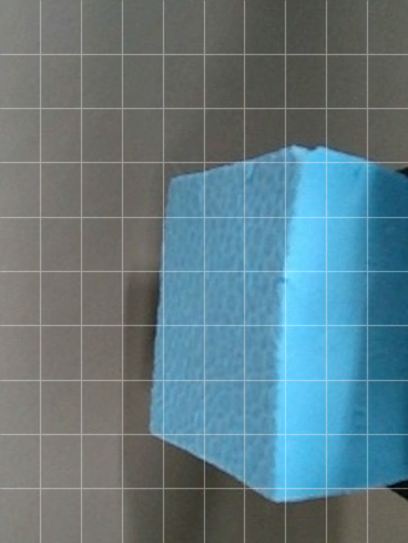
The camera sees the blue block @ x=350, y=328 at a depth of 115 millimetres.
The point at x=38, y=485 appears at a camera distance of 176 millimetres.
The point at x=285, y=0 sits 228 millimetres from the camera.
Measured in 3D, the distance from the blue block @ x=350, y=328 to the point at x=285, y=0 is 146 millimetres.
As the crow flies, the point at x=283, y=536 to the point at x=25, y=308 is 93 millimetres.
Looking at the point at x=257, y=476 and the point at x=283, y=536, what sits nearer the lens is the point at x=257, y=476.
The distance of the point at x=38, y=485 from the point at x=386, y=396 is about 96 millimetres.
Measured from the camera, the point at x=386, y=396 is 119 millimetres away.
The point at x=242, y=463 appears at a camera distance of 119 millimetres.
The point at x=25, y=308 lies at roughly 182 millimetres from the camera.
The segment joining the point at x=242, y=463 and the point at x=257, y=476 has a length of 5 millimetres.
